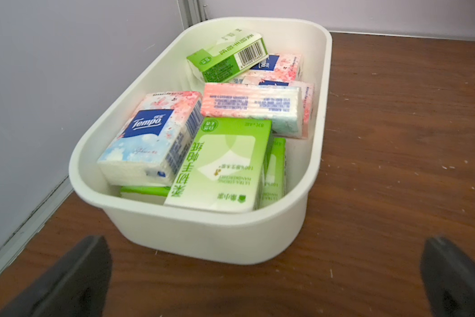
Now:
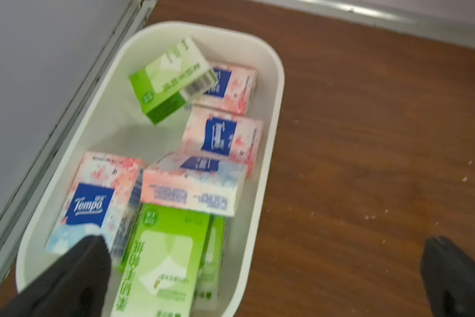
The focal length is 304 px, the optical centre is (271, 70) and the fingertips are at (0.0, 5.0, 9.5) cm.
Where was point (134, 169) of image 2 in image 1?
[193, 97]
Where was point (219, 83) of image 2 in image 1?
[268, 61]
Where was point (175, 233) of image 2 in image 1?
[236, 134]
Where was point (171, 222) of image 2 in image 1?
[231, 127]
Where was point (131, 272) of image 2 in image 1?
[189, 165]
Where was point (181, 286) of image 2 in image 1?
[244, 172]
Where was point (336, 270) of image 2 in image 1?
[421, 215]
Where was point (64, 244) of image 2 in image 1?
[119, 151]
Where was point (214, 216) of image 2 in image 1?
[275, 123]
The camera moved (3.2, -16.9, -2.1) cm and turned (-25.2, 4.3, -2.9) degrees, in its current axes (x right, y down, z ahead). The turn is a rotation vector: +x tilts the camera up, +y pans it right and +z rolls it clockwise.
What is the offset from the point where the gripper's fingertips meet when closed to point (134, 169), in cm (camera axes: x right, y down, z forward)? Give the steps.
In image 1: (193, 97)
Lens distortion: small
With the camera's turn undone = (193, 97) rotated by (25.2, -4.3, 2.9) degrees = (164, -48)
Disparity in y = -48 − 169 = -217 px
Pixels from centre = -48 − 70 = -118 px
Depth = (focal length × move down − pixels from centre × move ahead) ÷ disparity = (304 × (-16.9) − (-118) × (-2.1)) ÷ (-217) = (-5137.6 − 247.8) ÷ (-217) = -5385.4 ÷ (-217) = 24.8 cm
Right of the camera ≈ -11.2 cm
Down from the camera ≈ 7.5 cm
From the fingertips = (right, down, depth) − fingertips = (-11.2, 7.5, 24.8) − (0.0, 5.0, 9.5) = (-11.2, 2.5, 15.3) cm
Between the fingers? no
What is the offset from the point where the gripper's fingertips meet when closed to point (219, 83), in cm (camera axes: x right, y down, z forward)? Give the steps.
In image 1: (268, 61)
Lens distortion: small
With the camera's turn undone = (268, 61) rotated by (25.2, -4.3, 2.9) degrees = (247, -85)
Disparity in y = -85 − 83 = -168 px
Pixels from centre = -85 − 70 = -155 px
Depth = (focal length × move down − pixels from centre × move ahead) ÷ disparity = (304 × (-16.9) − (-155) × (-2.1)) ÷ (-168) = (-5137.6 − 325.5) ÷ (-168) = -5463.1 ÷ (-168) = 32.5 cm
Right of the camera = (x − centre x) × depth ÷ focal length = (219 − 271) × 32.5 ÷ 304 = -5.6 cm
Down from the camera = (y − centre y) × depth ÷ focal length = (83 − 70) × 32.5 ÷ 304 = 1.4 cm
From the fingertips = (right, down, depth) − fingertips = (-5.6, 1.4, 32.5) − (0.0, 5.0, 9.5) = (-5.6, -3.6, 23.0) cm
Between the fingers? no
